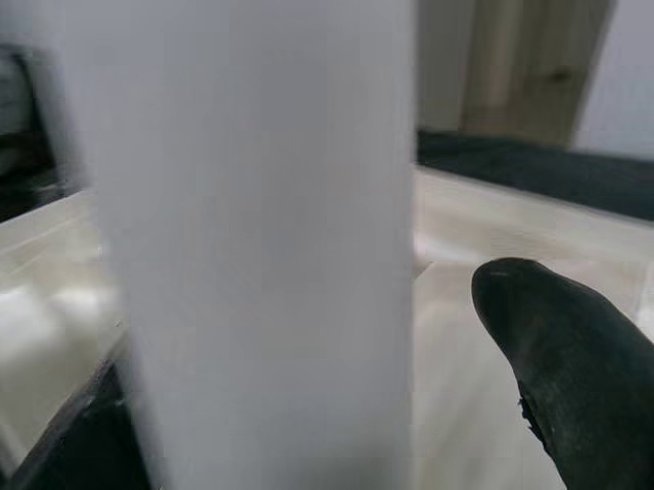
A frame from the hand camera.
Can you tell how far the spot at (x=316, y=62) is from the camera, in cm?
5
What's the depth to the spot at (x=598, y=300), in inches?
3
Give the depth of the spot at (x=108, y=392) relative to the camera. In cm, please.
6
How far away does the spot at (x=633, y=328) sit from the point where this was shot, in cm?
6
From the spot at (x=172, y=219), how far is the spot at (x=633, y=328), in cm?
7
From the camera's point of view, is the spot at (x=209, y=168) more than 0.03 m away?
Yes.
